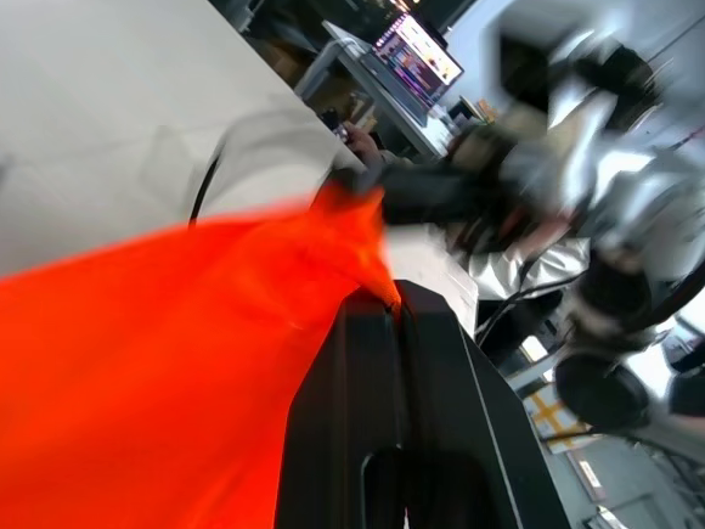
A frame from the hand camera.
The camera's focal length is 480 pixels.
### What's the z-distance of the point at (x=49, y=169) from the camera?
It's 29.5 centimetres away.

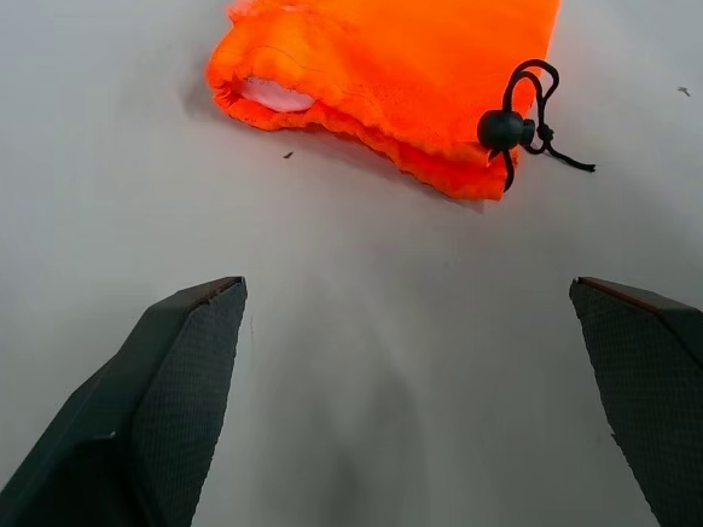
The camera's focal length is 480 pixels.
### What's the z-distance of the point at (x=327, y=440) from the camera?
It's 12.5 centimetres away.

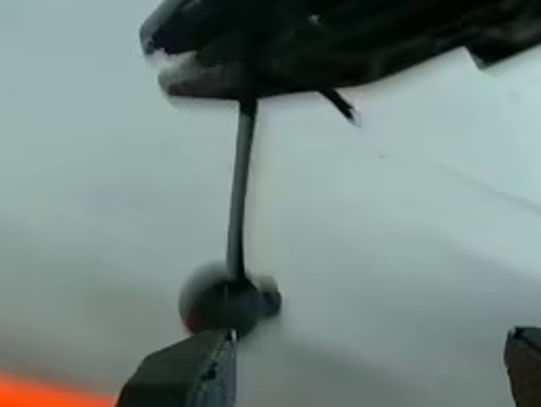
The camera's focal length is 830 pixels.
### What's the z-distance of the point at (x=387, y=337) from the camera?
It's 30.8 centimetres away.

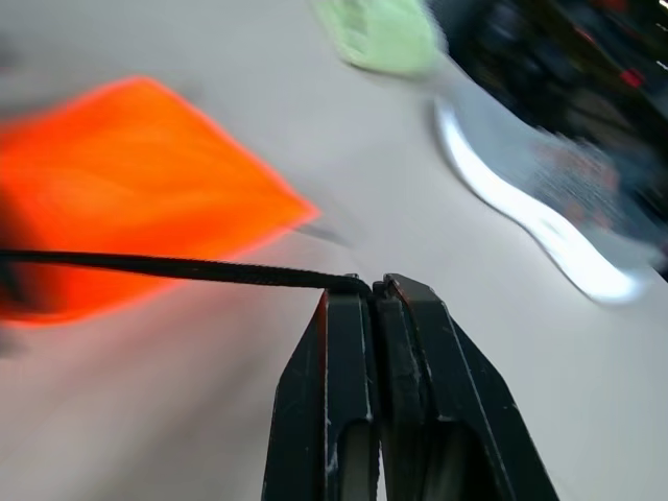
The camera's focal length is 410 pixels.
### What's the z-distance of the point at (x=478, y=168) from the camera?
It's 39.0 centimetres away.

